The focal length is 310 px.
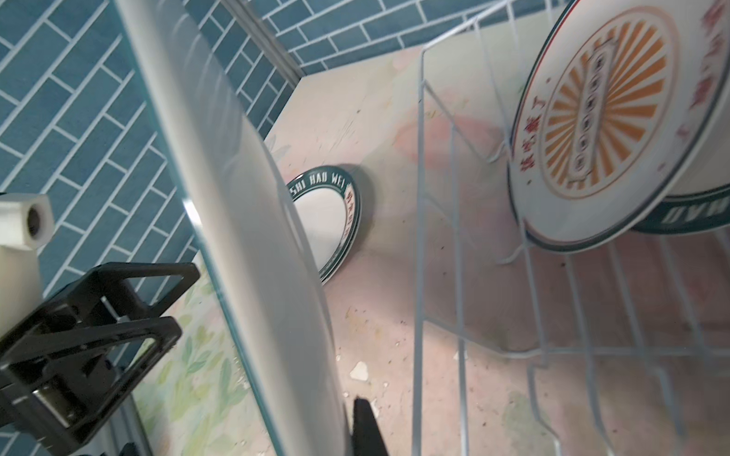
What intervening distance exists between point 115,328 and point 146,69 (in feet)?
0.610

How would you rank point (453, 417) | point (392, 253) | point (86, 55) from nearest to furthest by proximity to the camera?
1. point (453, 417)
2. point (392, 253)
3. point (86, 55)

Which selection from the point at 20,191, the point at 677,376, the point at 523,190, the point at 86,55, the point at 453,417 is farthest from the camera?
the point at 86,55

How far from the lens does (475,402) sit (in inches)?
9.82

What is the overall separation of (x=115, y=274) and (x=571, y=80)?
376 mm

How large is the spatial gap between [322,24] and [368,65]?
0.134m

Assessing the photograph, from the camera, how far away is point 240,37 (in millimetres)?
692

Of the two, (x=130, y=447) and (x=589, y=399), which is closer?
(x=589, y=399)

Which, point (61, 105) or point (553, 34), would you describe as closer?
point (553, 34)

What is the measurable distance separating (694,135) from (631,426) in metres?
0.161

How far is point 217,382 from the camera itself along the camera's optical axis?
41.2cm

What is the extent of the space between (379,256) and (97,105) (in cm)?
56.5

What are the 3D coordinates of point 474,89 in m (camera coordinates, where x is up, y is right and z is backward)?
(0.164, 0.137, -0.415)

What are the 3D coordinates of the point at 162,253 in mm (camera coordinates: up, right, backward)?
(-52, -431, -630)

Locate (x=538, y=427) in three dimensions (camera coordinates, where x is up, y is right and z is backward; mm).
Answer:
(-129, 119, -223)

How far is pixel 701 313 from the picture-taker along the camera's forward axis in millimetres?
211

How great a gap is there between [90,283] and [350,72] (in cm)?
55.0

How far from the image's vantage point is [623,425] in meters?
0.203

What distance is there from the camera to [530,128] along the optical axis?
277mm

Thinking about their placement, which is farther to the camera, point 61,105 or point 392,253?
point 61,105

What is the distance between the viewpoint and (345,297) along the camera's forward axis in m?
0.367

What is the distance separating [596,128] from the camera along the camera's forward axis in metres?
0.225

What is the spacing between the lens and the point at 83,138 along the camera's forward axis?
1.688ft
